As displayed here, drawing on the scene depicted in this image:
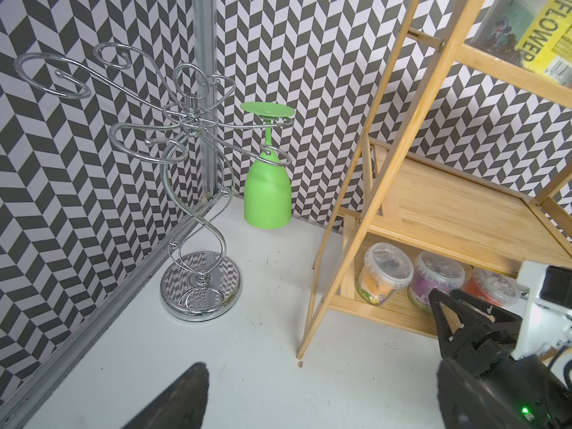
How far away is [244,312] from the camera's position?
480 millimetres

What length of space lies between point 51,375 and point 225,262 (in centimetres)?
29.2

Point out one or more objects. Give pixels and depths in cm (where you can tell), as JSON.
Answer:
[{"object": "red tub", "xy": [493, 286], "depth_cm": 31.9}, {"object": "orange tub", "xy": [386, 265], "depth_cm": 31.9}, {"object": "purple-labelled seed container", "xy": [440, 265]}]

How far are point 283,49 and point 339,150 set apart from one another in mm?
237

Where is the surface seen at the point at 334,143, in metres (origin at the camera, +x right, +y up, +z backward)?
(0.128, 0.164, -0.598)

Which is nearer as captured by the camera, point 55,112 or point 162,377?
point 55,112

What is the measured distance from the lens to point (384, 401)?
0.399m

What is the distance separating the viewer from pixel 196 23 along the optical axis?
1.691 ft

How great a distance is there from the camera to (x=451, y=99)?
488mm

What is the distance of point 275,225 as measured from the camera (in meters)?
0.420

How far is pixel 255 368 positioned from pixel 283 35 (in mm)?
596

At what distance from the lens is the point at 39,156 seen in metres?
0.336

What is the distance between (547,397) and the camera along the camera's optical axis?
17.5 centimetres

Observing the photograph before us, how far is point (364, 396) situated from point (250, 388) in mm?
202

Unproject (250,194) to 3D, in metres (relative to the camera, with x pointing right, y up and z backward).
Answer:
(-0.053, 0.028, -0.397)

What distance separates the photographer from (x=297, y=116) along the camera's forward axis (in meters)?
0.586

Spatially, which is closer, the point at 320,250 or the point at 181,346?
the point at 181,346

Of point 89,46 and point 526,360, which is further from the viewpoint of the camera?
point 89,46
